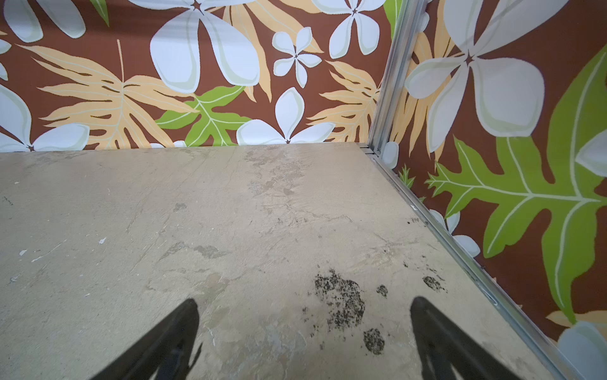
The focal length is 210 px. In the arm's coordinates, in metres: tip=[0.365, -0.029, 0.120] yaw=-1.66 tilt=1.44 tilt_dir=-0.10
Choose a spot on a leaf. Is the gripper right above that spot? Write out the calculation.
Leaf: pixel (213, 124)
Going straight down, the gripper lands: below the picture
Gap right in the picture ~ -0.190 m
Gap up in the picture ~ 0.400 m
Picture right, in the arm's axes = (cos(yaw), sin(yaw)) = (cos(-1.66), sin(-1.66)) = (-0.089, -0.996)
Picture up, in the arm's axes = (-sin(yaw), cos(yaw)) = (0.996, -0.089)
Move = gap right * picture right + gap up * picture up = -0.190 * (-0.089, -0.996) + 0.400 * (0.996, -0.089) = (0.415, 0.154) m
Goal = tip + move = (0.365, -0.029) + (0.415, 0.154) = (0.780, 0.125) m
Length of the move = sqrt(0.415**2 + 0.154**2) = 0.443 m
Lined up (within 0.02 m)? 0.443 >= 0.02, so no
